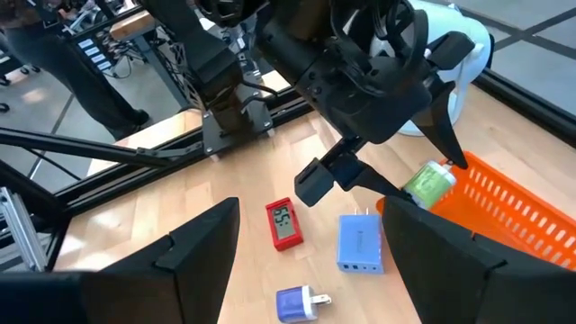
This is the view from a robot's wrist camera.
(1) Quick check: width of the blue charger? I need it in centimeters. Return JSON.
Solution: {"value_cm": 4.4}
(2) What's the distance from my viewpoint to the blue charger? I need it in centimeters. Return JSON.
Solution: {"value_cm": 30.0}
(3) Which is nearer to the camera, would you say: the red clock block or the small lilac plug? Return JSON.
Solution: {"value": "small lilac plug"}
